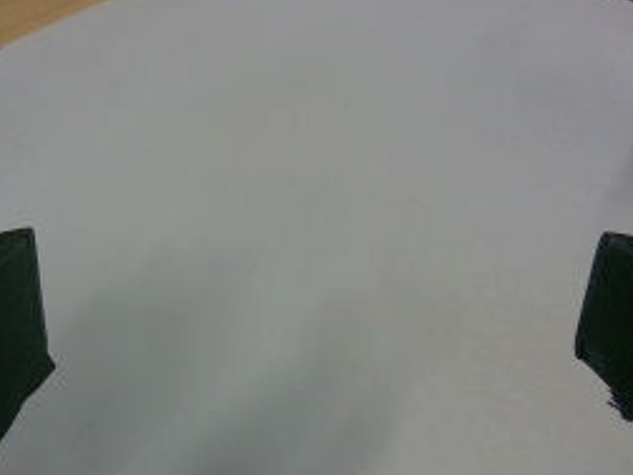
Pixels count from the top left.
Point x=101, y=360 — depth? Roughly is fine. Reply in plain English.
Looking through the camera, point x=101, y=360 is about 203 mm away.
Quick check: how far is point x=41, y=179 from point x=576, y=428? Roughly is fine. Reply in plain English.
The actual distance between point x=41, y=179 and point x=576, y=428 is close to 257 mm.
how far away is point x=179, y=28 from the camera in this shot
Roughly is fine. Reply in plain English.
The z-distance from the camera to point x=179, y=28 is 340 mm.
